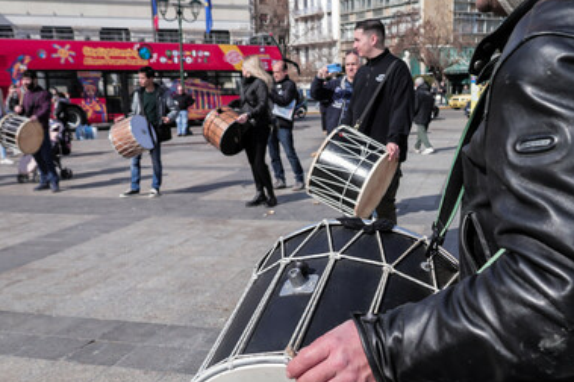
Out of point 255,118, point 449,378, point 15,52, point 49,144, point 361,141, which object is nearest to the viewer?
point 449,378

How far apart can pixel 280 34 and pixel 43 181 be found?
5204 centimetres

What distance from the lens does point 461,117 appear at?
2882cm

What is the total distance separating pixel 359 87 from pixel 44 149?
6.62 m

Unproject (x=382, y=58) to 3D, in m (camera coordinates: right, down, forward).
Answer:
(0.90, -1.24, 5.65)

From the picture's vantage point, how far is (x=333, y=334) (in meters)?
1.07

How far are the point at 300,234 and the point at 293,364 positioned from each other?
0.82 m

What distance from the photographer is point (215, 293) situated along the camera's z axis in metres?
4.98

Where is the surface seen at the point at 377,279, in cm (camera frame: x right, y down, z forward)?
(23, 23, 151)

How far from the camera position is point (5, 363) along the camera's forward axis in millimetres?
3838

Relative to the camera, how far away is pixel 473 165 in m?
1.13

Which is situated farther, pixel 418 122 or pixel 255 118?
pixel 418 122

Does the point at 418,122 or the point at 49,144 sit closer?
the point at 49,144

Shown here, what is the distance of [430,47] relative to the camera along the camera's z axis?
170ft

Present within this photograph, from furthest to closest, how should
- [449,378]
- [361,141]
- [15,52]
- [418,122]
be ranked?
[15,52] → [418,122] → [361,141] → [449,378]

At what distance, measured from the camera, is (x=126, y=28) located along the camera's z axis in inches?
1394

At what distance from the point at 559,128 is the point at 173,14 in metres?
38.4

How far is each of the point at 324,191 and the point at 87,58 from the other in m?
20.6

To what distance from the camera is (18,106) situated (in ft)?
33.3

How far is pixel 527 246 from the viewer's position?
87 cm

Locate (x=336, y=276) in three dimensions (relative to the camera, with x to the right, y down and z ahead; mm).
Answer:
(129, 220, 1529)

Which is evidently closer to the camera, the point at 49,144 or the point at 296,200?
the point at 296,200

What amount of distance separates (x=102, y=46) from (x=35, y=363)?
21.4m
